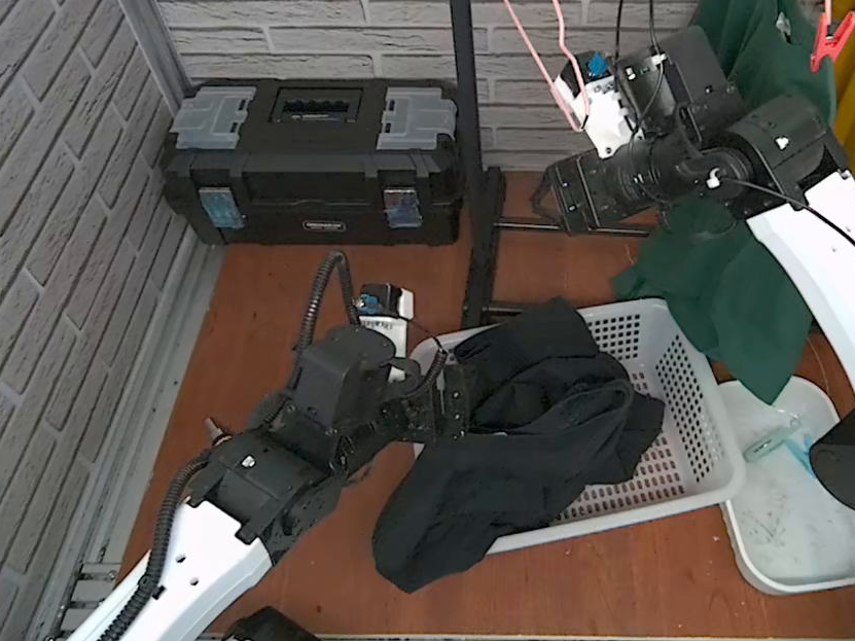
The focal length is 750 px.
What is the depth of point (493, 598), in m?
0.823
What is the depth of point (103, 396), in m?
0.966
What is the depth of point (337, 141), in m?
1.020
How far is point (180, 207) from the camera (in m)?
1.039
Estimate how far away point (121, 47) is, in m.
0.997
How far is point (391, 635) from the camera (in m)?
0.816
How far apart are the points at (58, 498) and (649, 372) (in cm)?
73.1
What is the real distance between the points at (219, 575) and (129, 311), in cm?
66.8
